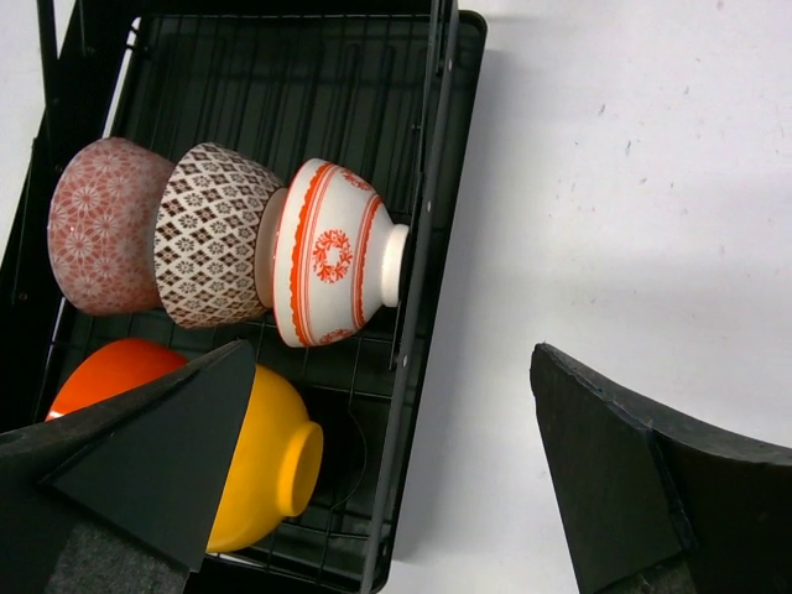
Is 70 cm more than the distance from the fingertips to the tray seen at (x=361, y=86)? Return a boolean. true
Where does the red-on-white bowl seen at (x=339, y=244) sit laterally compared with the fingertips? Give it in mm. left 29 mm
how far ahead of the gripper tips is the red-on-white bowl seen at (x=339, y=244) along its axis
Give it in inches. 3.9 in
